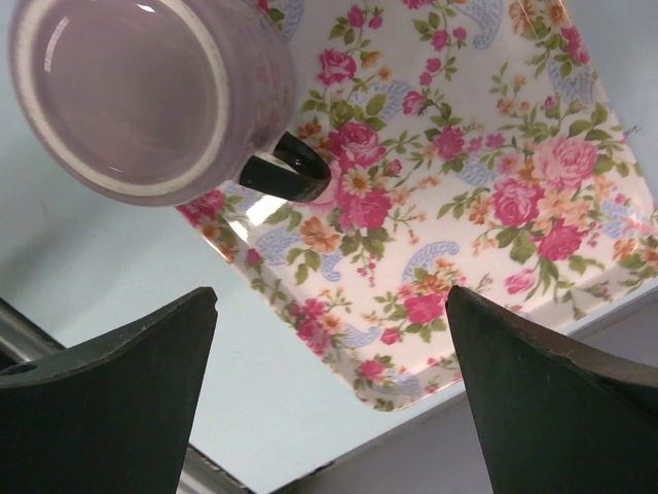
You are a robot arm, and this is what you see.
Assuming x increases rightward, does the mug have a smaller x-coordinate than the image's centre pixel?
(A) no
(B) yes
B
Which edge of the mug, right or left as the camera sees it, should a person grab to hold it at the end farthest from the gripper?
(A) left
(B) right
A
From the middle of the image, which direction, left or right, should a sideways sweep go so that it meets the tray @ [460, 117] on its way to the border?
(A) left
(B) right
B
